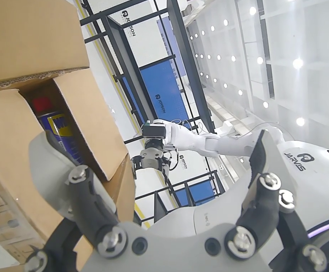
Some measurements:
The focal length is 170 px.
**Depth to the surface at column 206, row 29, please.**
approx. 5.83 m

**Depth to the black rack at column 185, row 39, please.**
approx. 0.82 m

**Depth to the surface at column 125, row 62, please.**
approx. 0.86 m

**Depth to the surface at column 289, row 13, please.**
approx. 3.52 m

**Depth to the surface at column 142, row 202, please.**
approx. 2.50 m

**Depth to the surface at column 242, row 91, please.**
approx. 5.63 m

